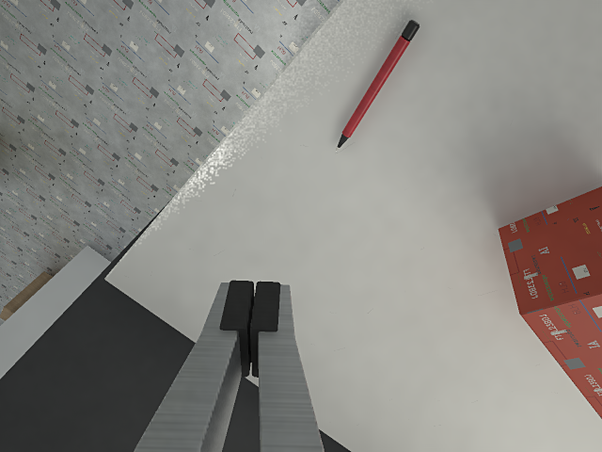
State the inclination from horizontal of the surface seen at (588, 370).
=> 0 deg
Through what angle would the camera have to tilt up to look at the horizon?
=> 49 deg
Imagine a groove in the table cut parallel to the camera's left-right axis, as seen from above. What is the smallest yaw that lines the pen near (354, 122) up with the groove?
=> 65 deg
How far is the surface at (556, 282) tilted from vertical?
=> 0 deg
